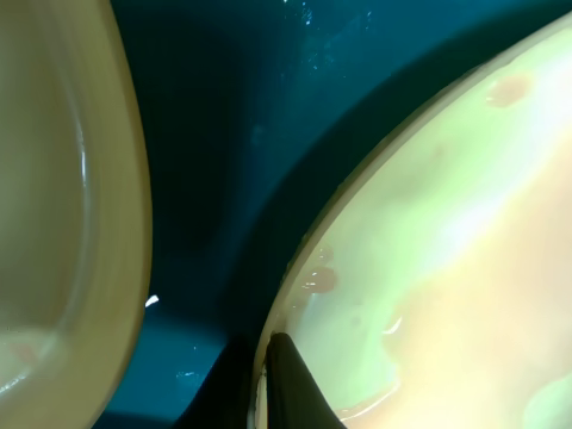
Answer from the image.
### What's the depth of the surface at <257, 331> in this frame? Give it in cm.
9.8 cm.

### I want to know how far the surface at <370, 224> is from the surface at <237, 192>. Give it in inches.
1.2 in.

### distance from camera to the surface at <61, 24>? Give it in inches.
2.4 in.

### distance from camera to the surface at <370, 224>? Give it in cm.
8.9 cm.

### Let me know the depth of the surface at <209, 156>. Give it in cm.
7.8 cm.

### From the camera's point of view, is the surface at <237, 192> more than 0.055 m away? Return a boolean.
True

